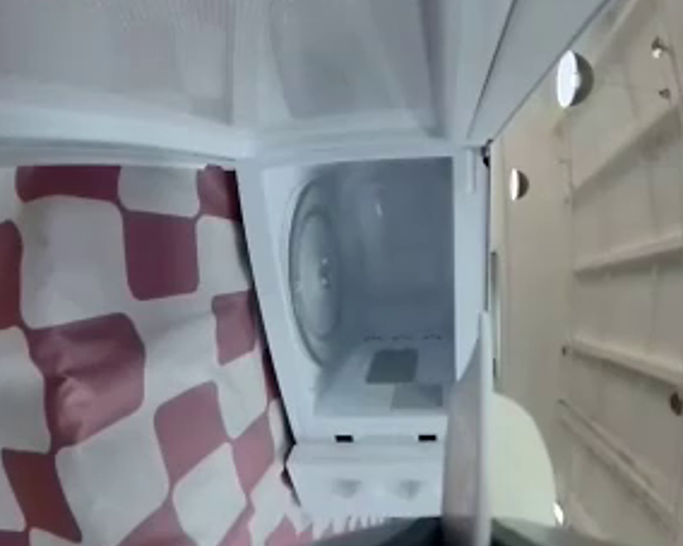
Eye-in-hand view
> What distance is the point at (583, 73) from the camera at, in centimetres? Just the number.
238.4
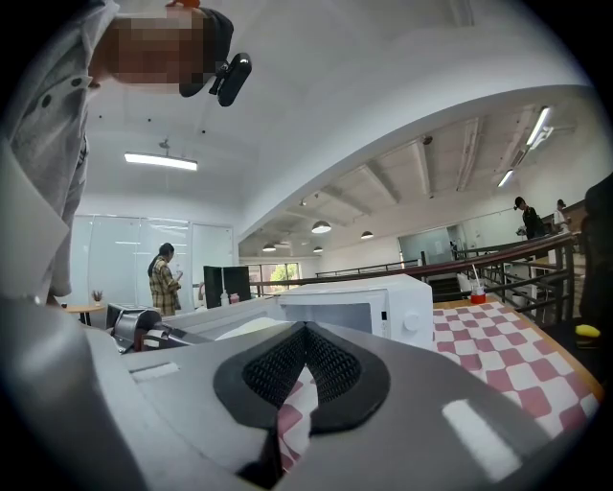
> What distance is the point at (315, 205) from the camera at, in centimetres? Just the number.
446.3
